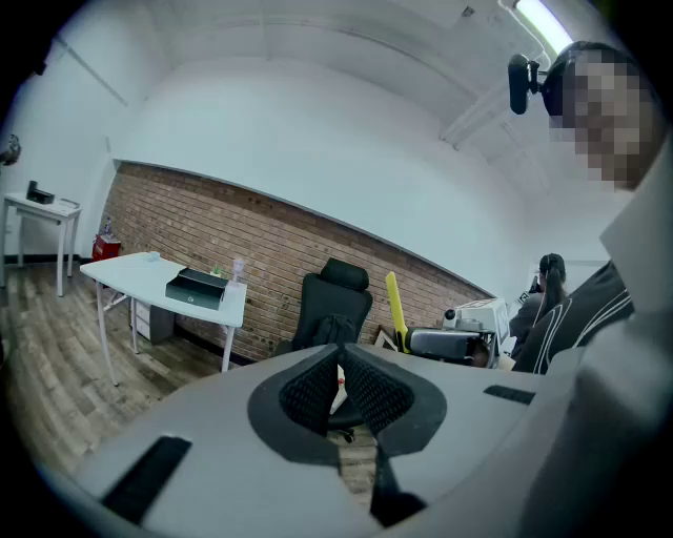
(1) Find the depth of the box @ (197,287).
(A) 83 centimetres (B) 118 centimetres (C) 59 centimetres
Solution: C
(2) Report the depth value at the surface at (268,253).
(A) 115 centimetres (B) 64 centimetres (C) 206 centimetres (D) 36 centimetres
Solution: A
(3) camera to the surface at (413,266) longer than camera to the surface at (274,261)?
(A) No (B) Yes
Solution: B
